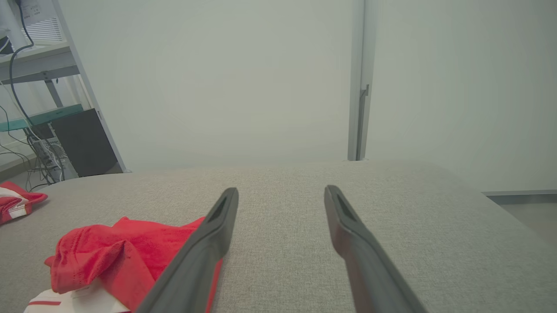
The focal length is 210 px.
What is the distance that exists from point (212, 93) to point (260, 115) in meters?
0.19

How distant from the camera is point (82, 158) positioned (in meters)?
1.47

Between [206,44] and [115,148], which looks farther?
[115,148]

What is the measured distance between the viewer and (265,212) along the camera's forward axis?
33.7cm

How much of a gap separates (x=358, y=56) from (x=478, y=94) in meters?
0.41

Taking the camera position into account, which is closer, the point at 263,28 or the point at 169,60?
the point at 263,28

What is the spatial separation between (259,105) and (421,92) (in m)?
0.54

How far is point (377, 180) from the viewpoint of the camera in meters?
0.41

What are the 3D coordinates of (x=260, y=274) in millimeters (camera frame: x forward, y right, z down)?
(244, -19, 113)

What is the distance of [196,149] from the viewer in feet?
2.89

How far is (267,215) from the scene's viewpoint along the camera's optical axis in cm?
33.0

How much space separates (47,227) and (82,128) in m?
1.57

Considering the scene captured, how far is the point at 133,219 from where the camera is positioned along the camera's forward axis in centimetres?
35.8

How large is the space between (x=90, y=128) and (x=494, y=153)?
236.3 centimetres

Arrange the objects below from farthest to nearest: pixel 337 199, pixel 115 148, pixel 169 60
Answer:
pixel 115 148
pixel 169 60
pixel 337 199

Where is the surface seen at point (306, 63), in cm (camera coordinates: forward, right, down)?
(69.0, 9.1, -36.2)

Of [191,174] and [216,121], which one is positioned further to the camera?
[216,121]

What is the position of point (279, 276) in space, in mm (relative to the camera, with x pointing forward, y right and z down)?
(240, 1, 113)

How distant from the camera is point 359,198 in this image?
0.35 meters

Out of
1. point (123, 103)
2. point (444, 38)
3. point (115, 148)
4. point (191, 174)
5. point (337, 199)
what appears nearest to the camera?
point (337, 199)

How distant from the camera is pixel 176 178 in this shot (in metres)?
0.49

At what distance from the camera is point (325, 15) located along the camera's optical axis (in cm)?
62.7

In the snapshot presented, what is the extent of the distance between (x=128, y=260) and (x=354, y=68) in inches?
29.47
